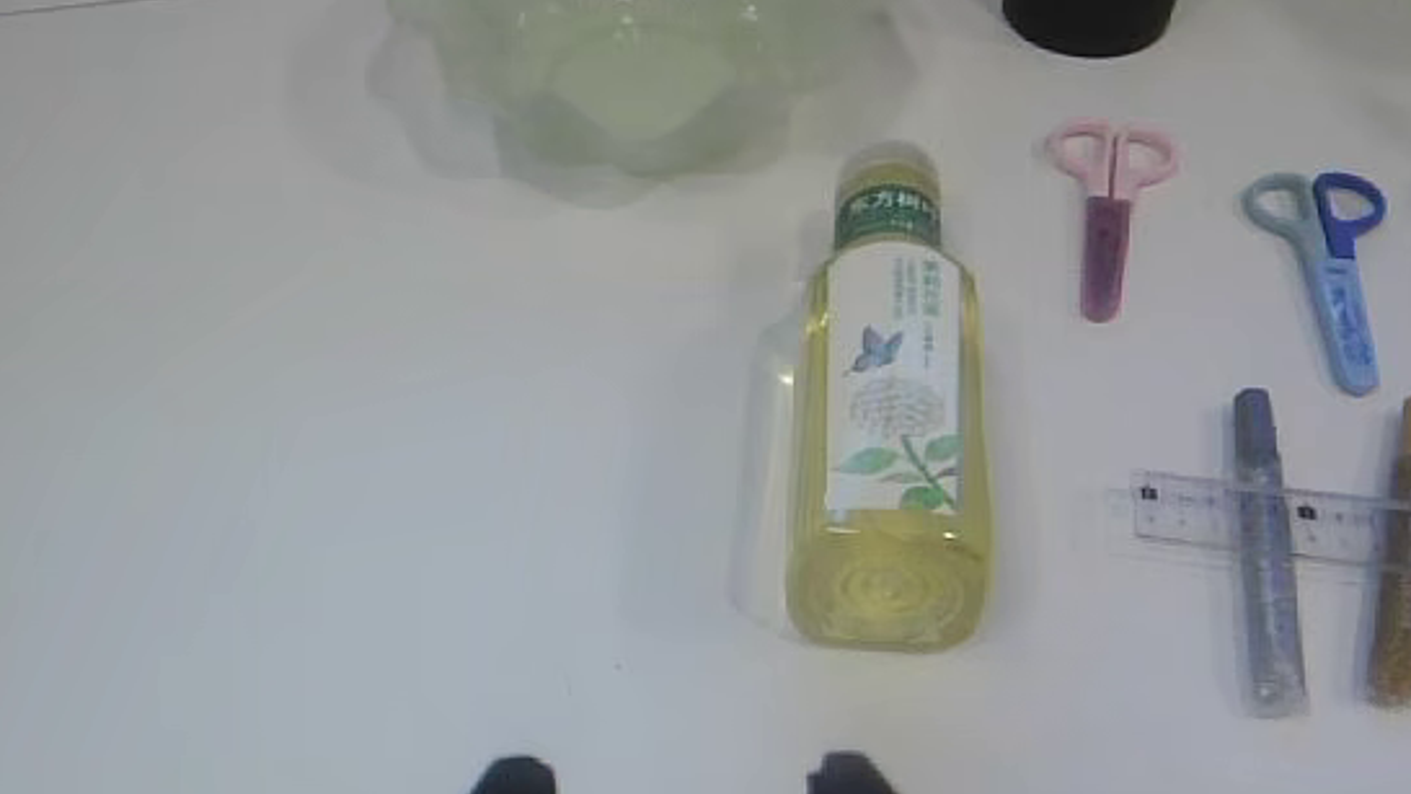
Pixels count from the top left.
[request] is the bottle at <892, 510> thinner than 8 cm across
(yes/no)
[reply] Yes
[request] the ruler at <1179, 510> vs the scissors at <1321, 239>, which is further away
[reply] The scissors is more distant.
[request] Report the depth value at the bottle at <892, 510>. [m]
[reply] Somewhere near 0.364 m.
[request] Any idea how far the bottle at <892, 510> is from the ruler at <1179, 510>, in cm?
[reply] They're about 13.1 cm apart.
